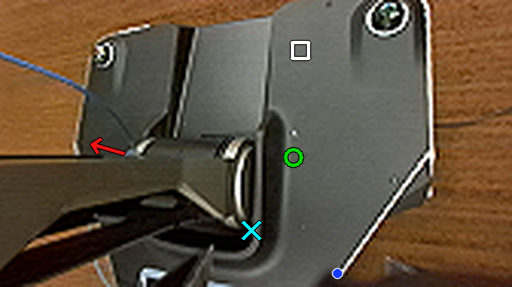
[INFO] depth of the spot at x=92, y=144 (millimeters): 572
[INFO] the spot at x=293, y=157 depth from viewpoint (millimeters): 409
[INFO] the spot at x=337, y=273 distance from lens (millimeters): 326
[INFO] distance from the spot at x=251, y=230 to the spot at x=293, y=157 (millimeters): 125
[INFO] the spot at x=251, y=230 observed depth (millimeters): 407
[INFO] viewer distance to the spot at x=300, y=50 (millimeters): 443
